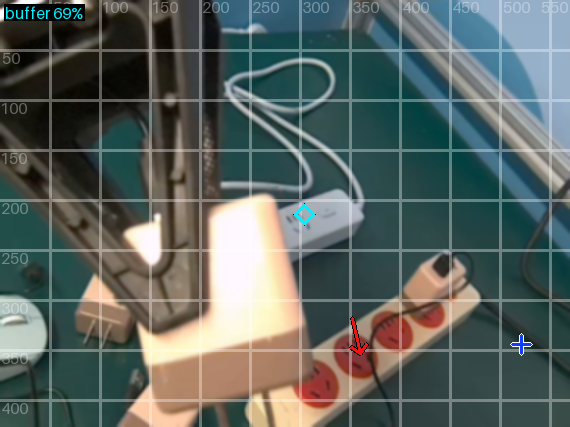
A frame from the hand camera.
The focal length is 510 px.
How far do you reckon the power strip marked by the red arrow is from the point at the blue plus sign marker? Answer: Approximately 0.202 meters
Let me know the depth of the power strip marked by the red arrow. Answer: Approximately 0.423 meters
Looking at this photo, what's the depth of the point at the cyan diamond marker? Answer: Approximately 0.530 meters
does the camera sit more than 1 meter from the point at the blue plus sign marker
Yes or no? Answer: No
